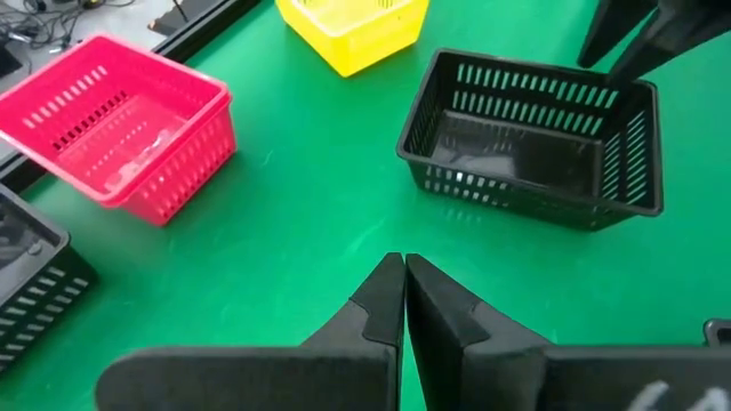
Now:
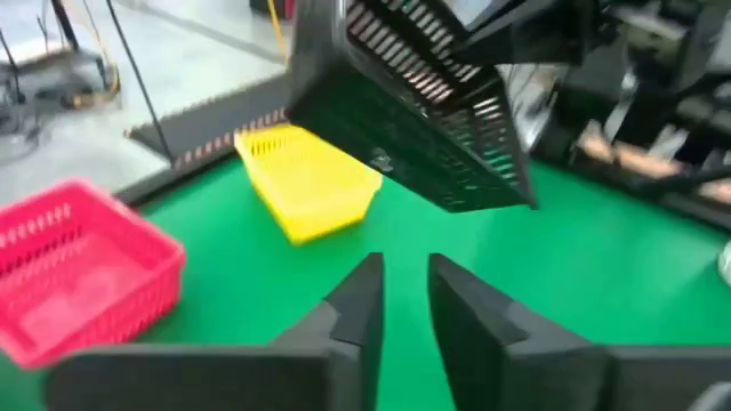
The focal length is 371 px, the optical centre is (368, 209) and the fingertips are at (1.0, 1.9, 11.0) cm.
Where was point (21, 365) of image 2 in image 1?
[99, 202]
